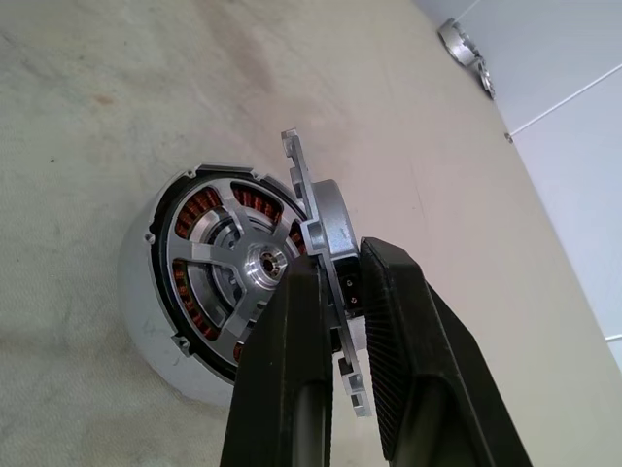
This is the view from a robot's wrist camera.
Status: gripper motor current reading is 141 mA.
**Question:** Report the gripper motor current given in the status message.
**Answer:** The gripper motor current is 141 mA.

**Question:** What's the depth of the spoked rotor at (228, 248) in this frame (inches)?
**Answer:** 5.6 inches

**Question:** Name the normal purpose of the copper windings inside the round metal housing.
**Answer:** Creating a magnetic field

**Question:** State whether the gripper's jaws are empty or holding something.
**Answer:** The jaws are holding a silver metal part.

**Question:** Give me the range from the camera to the point at (323, 84). In inches, please.
**Answer:** 12.9 inches

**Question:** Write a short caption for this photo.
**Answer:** Gripper holding a metal part beside a motor

**Question:** How far from the camera would you say the point at (403, 342) is (inches)?
**Answer:** 2.5 inches

